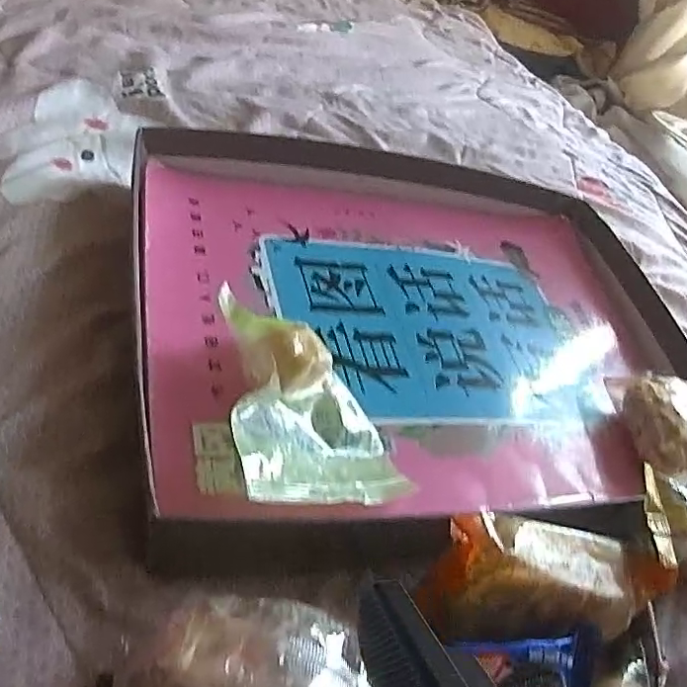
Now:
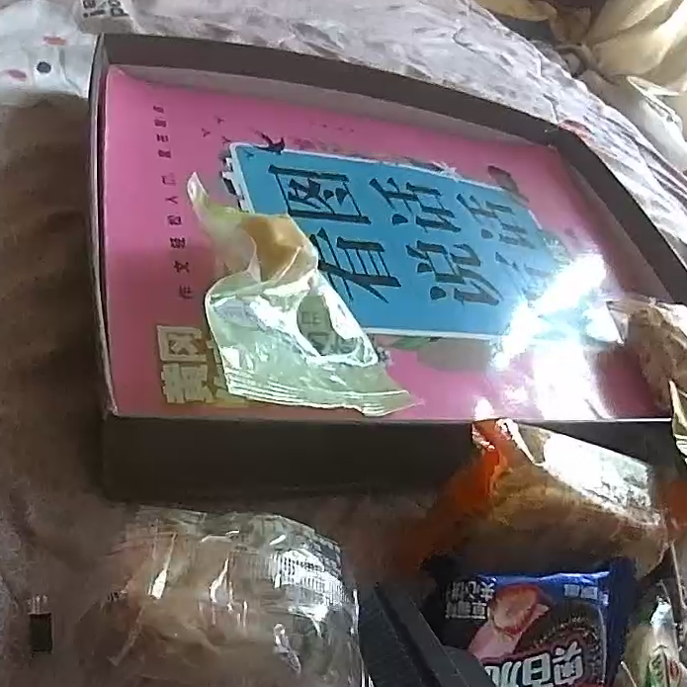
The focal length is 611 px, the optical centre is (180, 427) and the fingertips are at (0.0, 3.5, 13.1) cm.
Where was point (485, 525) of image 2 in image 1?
[461, 602]
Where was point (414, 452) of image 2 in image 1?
[408, 534]
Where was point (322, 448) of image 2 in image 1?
[328, 534]
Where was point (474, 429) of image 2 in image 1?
[453, 522]
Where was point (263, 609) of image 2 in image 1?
[267, 681]
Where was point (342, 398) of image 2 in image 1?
[347, 491]
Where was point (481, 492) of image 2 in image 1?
[459, 574]
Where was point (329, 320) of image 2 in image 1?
[340, 418]
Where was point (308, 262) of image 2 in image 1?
[323, 367]
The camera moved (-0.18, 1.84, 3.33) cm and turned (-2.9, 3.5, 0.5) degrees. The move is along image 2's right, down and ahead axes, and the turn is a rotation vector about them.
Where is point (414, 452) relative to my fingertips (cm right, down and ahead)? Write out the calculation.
Same point in image 1: (408, 534)
Lens distortion: too large to triangulate
Estimated depth ≈ 15.1 cm
Right of the camera ≈ 6.1 cm
Down from the camera ≈ 0.7 cm
Offset = (right, down, depth) − fingertips = (6.1, 0.7, 15.1) − (0.0, 3.5, 13.1) = (6.1, -2.8, 2.0) cm
Would the fingertips close on that exact spot? no
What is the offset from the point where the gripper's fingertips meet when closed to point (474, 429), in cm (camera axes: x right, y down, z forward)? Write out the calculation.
Same point in image 1: (453, 522)
Lens distortion: noticeable, but triangulation still works here
Without the rotation = (453, 522) rotated by (2.9, -3.5, -0.5) degrees = (408, 486)
Parallax in x = 408 − 474 = -66 px
Pixels from centre = 408 − 180 = 228 px
Depth = (focal length × move right − pixels from centre × move ahead) / parallax = (611 × (-0.18) − 228 × 3.33) / (-66) = (-109.98 − 759.24) / (-66) = -869.22 / (-66) = 13.2 cm
Right of the camera ≈ 6.9 cm
Down from the camera ≈ 0.1 cm
Offset = (right, down, depth) − fingertips = (6.9, 0.1, 13.2) − (0.0, 3.5, 13.1) = (6.9, -3.4, 0.1) cm
Would the fingertips close on that exact spot? no
